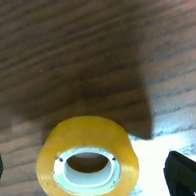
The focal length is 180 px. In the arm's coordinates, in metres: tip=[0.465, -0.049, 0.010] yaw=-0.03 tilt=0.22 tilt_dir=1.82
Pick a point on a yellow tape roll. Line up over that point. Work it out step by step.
Yellow tape roll: at (87, 163)
Going straight down, the gripper lands at: (80, 160)
Gap right in the picture ≈ 0.003 m
Gap up in the picture ≈ -0.012 m
Picture right, in the arm's axes = (cos(yaw), sin(yaw)) = (cos(-0.03), sin(-0.03)) = (1.000, -0.030)
Picture up, in the arm's axes = (-sin(yaw), cos(yaw)) = (0.030, 1.000)
Move = gap right × picture right + gap up × picture up = 0.003 × (1.000, -0.030) + (-0.012) × (0.030, 1.000) = (0.003, -0.012) m
Goal = tip + move = (0.465, -0.049) + (0.003, -0.012) = (0.468, -0.061) m
Length of the move = √(0.003² + (-0.012)²) = 0.012 m
Lined up before the move (within 0.02 m)? 0.012 < 0.02, so yes
